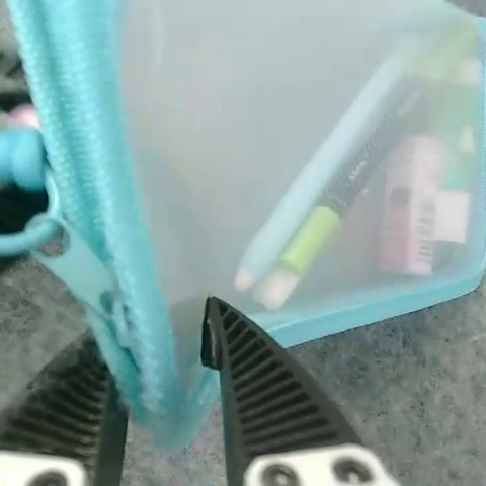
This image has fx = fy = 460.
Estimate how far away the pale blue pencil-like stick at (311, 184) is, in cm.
19.1
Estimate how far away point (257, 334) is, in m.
0.100
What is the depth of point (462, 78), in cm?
21.8
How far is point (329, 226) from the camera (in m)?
0.179
